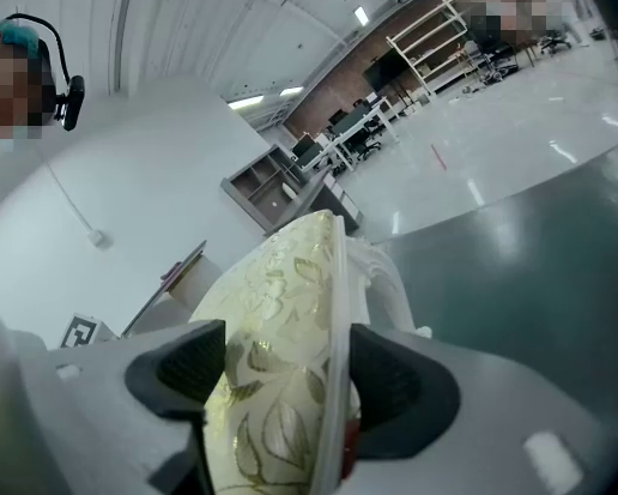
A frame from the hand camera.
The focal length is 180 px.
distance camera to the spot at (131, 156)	1.0m
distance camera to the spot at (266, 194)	1.8m
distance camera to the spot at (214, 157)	1.5m
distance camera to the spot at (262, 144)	2.0m
